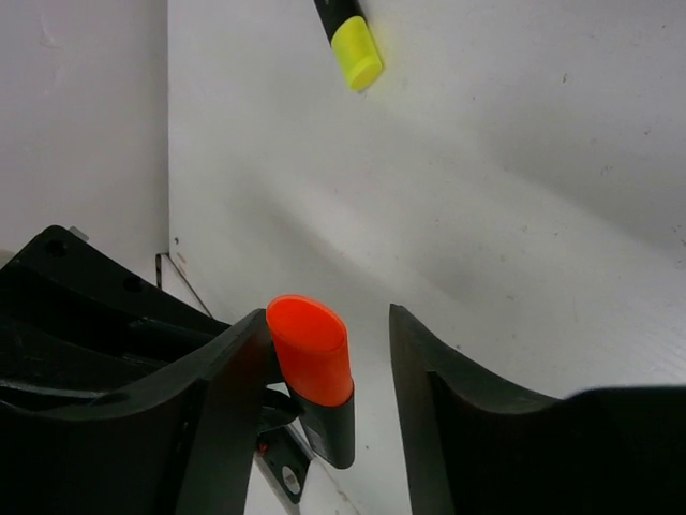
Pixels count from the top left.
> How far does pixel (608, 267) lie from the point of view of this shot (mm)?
Approximately 175 mm.
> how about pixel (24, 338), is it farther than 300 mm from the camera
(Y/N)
N
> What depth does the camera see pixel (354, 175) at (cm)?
Looks like 28.4 cm.
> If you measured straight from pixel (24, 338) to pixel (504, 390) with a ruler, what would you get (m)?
Approximately 0.160 m.
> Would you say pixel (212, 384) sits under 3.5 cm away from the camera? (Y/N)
N
